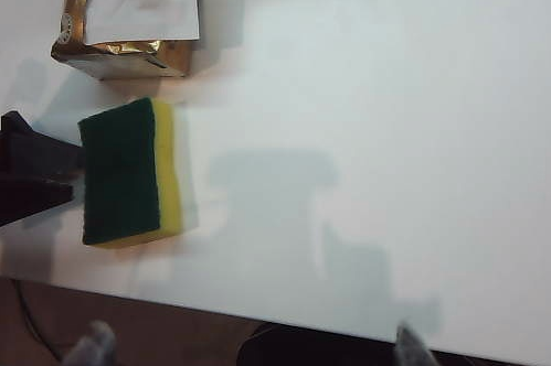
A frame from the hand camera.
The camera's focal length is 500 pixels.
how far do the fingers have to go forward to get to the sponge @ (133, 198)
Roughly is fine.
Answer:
23 cm
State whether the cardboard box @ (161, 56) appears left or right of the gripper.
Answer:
left
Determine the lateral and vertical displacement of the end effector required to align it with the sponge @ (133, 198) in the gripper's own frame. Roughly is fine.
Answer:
left 12 cm, then down 15 cm
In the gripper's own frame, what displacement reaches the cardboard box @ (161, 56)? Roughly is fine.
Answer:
left 10 cm, then down 6 cm, then forward 29 cm
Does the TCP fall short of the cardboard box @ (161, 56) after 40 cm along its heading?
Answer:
no
